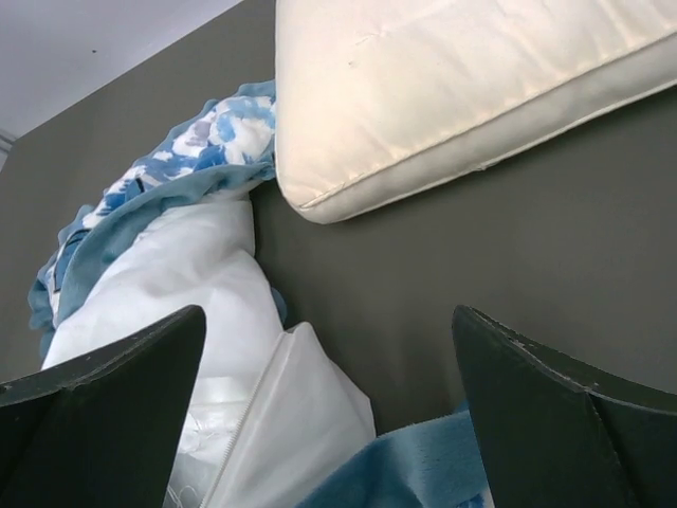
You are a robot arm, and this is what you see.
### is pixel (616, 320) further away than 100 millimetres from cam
yep

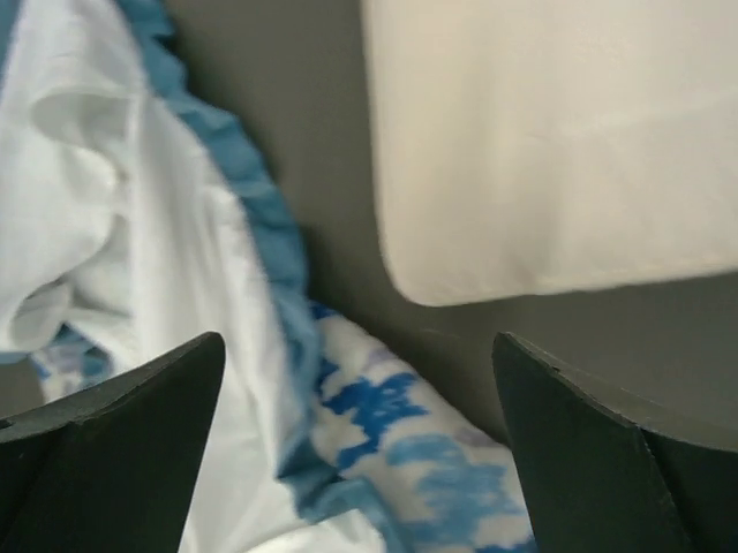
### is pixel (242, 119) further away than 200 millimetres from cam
yep

